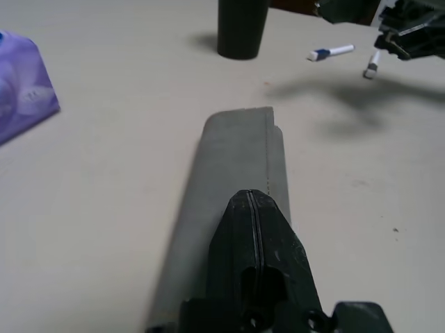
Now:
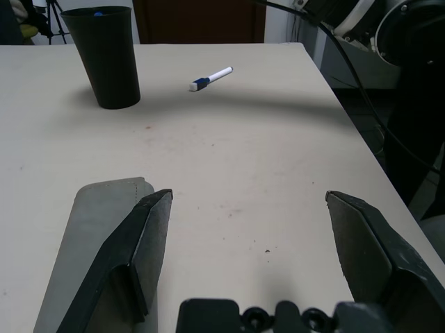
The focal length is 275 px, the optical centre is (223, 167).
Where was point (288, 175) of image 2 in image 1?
[422, 167]
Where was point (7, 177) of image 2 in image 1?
[137, 96]
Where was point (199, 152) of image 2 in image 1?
[321, 119]
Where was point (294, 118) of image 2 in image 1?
[427, 111]
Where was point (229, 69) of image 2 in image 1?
[351, 46]
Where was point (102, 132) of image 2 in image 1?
[221, 77]
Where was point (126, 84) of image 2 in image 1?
[251, 37]
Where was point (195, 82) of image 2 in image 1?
[316, 52]
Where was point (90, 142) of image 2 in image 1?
[210, 84]
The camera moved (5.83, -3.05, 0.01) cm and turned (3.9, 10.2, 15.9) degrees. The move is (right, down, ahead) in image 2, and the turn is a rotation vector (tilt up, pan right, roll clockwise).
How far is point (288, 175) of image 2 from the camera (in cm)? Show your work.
Same point in image 1: (422, 167)
Lens distortion: small
Without the rotation = (422, 167) rotated by (-3.9, -10.2, -15.9) degrees = (351, 142)
Parallax in x = 351 − 288 = 63 px
Pixels from centre = 351 − 223 = 128 px
Depth = (focal length × move right − pixels from centre × move ahead) ÷ parallax = (275 × 5.83 − 128 × 0.01) ÷ 63 = (1603.25 − 1.28) ÷ 63 = 1601.97 ÷ 63 = 25.4 cm
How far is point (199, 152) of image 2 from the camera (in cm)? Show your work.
Same point in image 1: (321, 119)
Lens distortion: small
Without the rotation = (321, 119) rotated by (-3.9, -10.2, -15.9) degrees = (255, 122)
Parallax in x = 255 − 199 = 56 px
Pixels from centre = 255 − 223 = 32 px
Depth = (focal length × move right − pixels from centre × move ahead) ÷ parallax = (275 × 5.83 − 32 × 0.01) ÷ 56 = (1603.25 − 0.32) ÷ 56 = 1602.93 ÷ 56 = 28.6 cm
